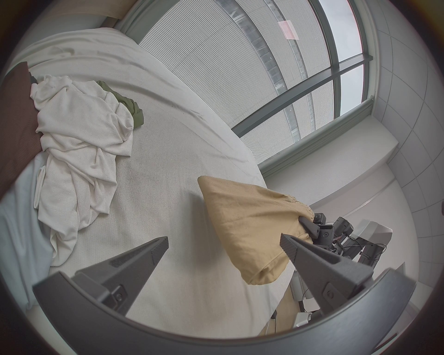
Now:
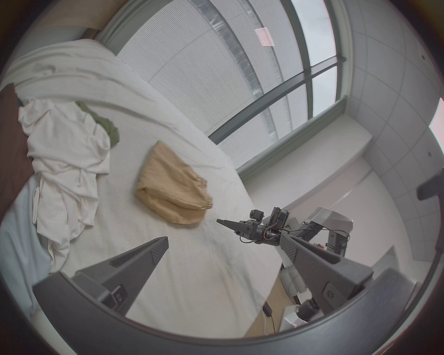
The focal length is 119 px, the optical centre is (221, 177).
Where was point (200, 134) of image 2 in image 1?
[224, 126]
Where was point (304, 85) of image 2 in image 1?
[330, 82]
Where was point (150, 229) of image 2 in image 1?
[173, 221]
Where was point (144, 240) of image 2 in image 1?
[165, 233]
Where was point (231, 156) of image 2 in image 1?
[252, 151]
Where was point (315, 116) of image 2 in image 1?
[341, 115]
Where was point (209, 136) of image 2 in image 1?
[232, 129]
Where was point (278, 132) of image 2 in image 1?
[300, 130]
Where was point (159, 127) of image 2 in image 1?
[185, 114]
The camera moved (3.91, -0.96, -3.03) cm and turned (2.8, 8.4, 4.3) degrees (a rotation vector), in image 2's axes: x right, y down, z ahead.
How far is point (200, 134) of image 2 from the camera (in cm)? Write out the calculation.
Match in image 1: (224, 126)
Lens distortion: small
Without the rotation = (224, 126) rotated by (-2.8, -8.4, -4.3) degrees = (203, 133)
Disparity in x = 203 - 200 = 3 px, too small to triangulate
Depth ≈ 108.1 cm
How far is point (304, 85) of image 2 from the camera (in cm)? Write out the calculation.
Match in image 1: (330, 82)
Lens distortion: too large to triangulate
Depth ≈ 112.7 cm
